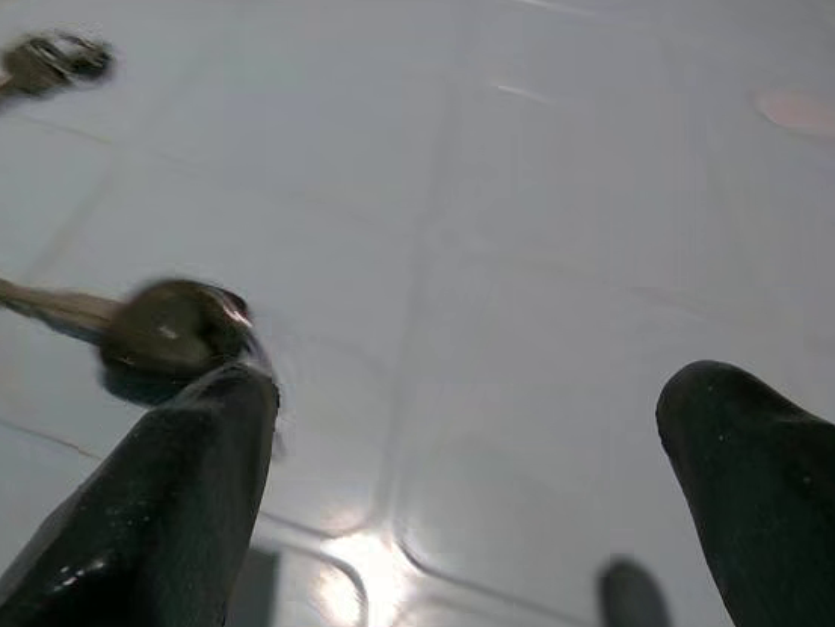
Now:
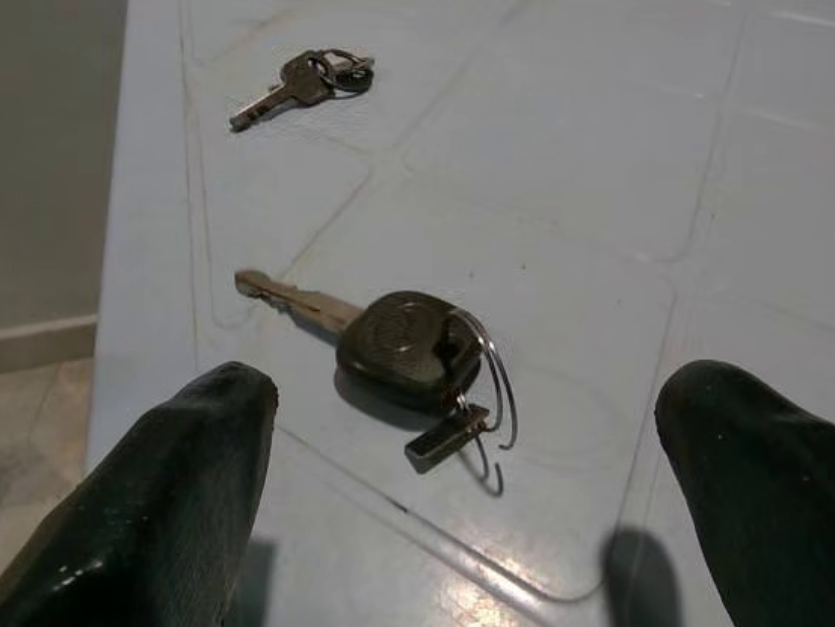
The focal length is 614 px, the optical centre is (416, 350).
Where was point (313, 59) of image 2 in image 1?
[40, 48]
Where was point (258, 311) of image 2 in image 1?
[5, 321]
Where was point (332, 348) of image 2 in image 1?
[95, 346]
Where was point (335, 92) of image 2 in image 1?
[72, 83]
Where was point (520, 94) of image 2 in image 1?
[270, 78]
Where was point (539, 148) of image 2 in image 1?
[292, 130]
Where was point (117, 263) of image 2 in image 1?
out of view
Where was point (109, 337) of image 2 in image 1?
out of view
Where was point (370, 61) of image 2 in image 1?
[108, 46]
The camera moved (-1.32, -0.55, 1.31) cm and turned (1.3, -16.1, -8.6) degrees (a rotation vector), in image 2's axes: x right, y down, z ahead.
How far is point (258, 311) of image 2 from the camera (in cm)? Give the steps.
Match in image 1: (5, 321)
Lens distortion: small
Corrected for the turn = (5, 321) rotated by (-1.3, 16.1, 8.6) degrees = (226, 296)
Parallax in x = 226 − 258 = -32 px
Pixels from centre = 226 − 416 = -190 px
Depth = (focal length × move right − pixels from centre × move ahead) / parallax = (614 × (-1.32) − (-190) × 1.31) / (-32) = (-810.48 − (-248.9)) / (-32) = -561.58 / (-32) = 17.5 cm
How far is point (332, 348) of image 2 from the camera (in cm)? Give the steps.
Match in image 1: (95, 346)
Lens distortion: small
Corrected for the turn = (95, 346) rotated by (-1.3, 16.1, 8.6) degrees = (293, 329)
Parallax in x = 293 − 332 = -39 px
Pixels from centre = 293 − 416 = -123 px
Depth = (focal length × move right − pixels from centre × move ahead) / parallax = (614 × (-1.32) − (-123) × 1.31) / (-39) = (-810.48 − (-161.13)) / (-39) = -649.35 / (-39) = 16.7 cm
